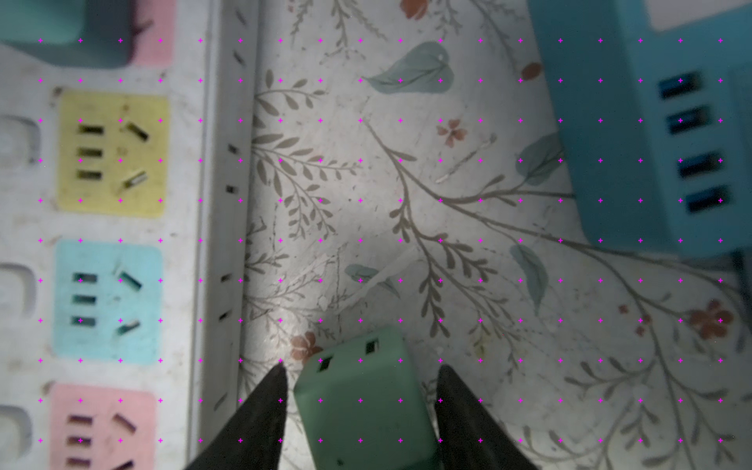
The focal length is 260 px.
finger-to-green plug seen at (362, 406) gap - 1.3cm
